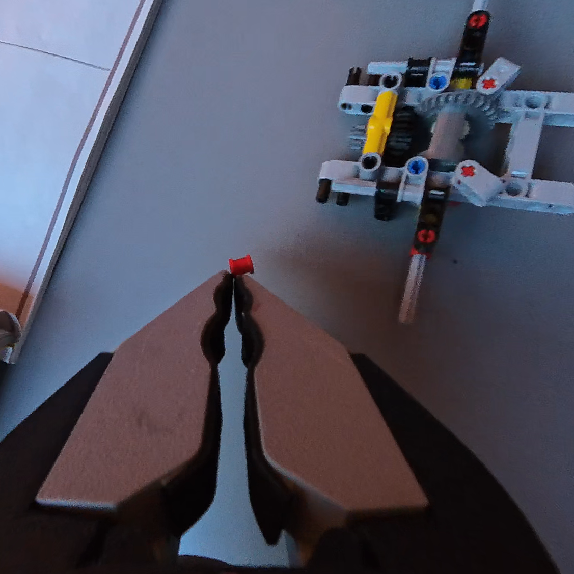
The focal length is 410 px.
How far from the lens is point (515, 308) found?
0.169m

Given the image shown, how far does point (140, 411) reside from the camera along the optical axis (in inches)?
2.98

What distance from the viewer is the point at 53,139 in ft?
0.593

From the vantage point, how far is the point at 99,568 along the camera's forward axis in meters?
0.049

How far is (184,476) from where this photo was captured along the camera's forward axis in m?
0.065

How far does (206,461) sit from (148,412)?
0.052 ft

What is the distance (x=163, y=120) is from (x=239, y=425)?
14.0 centimetres

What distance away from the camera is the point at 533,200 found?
0.153m

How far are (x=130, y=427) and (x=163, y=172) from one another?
0.452 ft

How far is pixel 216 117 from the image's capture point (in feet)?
0.615

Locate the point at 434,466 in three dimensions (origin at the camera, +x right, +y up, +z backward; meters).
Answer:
(0.025, -0.031, -0.072)

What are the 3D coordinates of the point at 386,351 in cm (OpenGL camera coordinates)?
(3.7, -2.7, -16.6)

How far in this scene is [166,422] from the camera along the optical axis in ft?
0.242

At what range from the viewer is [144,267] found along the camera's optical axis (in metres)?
0.174

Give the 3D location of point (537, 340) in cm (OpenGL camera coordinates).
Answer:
(9.1, -2.2, -16.6)
